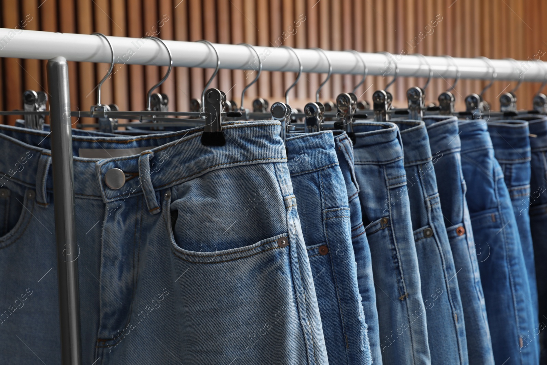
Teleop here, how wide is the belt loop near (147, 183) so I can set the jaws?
~1.1 cm.
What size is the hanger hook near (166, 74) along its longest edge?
~8.2 cm.
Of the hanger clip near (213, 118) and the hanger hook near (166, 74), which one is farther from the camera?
The hanger hook.
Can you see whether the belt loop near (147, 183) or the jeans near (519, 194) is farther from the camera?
The jeans.
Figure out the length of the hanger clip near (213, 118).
~5.1 cm.
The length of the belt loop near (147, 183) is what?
~5.6 cm.
